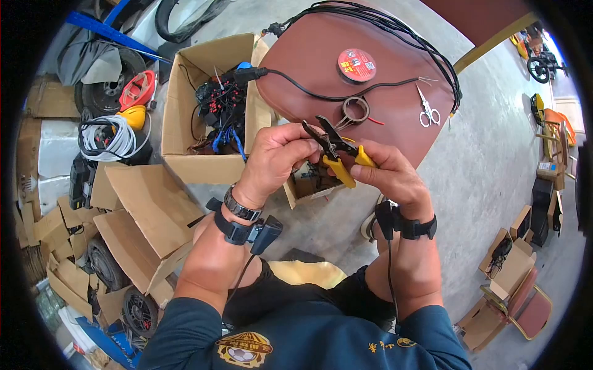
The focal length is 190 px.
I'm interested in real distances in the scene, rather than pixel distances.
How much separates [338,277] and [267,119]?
56.4cm

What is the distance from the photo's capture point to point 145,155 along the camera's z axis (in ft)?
2.588

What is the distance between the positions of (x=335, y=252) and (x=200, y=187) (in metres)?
0.697

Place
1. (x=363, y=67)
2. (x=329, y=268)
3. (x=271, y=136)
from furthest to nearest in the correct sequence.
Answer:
(x=329, y=268) → (x=363, y=67) → (x=271, y=136)

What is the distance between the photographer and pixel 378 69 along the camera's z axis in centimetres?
29.0

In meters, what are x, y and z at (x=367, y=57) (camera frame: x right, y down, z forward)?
(0.123, -0.245, 0.276)

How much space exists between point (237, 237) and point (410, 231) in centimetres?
26.7

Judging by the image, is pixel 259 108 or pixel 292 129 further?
pixel 259 108

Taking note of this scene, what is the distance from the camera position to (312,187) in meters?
0.792

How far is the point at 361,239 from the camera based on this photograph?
0.826 m

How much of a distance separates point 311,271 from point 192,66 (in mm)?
878

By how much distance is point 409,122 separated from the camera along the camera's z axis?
0.306 meters

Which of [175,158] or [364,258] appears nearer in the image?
[175,158]

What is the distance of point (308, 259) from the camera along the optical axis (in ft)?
2.565

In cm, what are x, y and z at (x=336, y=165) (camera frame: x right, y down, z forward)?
(5.2, -3.3, 27.2)

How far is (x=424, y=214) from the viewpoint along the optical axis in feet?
0.793

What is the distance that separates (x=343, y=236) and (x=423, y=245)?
1.952 ft

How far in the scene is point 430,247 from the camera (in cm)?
24.6

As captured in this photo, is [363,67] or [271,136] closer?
[271,136]

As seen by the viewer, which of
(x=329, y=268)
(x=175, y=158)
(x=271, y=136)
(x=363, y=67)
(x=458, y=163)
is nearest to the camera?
(x=271, y=136)

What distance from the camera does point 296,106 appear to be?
319 mm

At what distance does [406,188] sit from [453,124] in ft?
2.903

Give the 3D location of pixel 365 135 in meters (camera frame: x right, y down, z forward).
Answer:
(0.115, -0.093, 0.315)
